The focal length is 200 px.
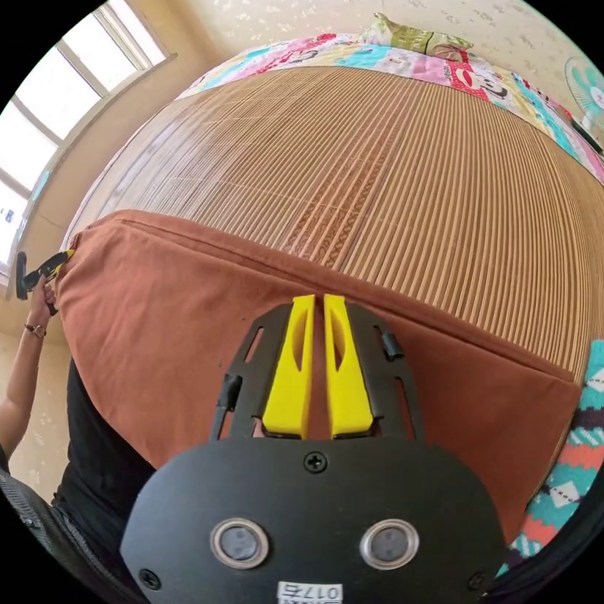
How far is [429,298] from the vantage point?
0.528 feet

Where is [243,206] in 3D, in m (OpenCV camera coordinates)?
(-0.075, -0.121, 0.240)

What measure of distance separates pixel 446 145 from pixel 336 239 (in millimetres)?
239

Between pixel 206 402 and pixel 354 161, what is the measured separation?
319 millimetres

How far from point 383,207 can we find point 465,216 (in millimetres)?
95

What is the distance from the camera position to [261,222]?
0.744 feet

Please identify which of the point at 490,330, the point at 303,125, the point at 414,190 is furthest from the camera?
the point at 303,125

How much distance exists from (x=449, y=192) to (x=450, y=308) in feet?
0.472

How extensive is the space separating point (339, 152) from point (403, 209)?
125 mm

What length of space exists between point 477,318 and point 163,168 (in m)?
0.600

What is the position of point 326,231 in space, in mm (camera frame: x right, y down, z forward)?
(25, -72, 204)

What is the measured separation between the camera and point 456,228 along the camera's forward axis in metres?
0.169

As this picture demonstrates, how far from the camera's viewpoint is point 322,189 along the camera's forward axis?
0.720 feet

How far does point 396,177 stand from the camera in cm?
20.1

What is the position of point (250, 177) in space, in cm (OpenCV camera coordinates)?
(-7.4, -17.4, 25.4)

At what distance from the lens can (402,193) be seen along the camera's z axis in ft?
0.640

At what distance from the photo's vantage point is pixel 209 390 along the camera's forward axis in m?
0.169

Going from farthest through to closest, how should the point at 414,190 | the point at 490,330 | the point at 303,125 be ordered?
1. the point at 303,125
2. the point at 414,190
3. the point at 490,330

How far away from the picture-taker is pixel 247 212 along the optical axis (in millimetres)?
236

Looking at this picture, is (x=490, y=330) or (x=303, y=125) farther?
(x=303, y=125)

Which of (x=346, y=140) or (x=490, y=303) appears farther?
(x=346, y=140)

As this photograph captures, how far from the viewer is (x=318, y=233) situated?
0.673 ft
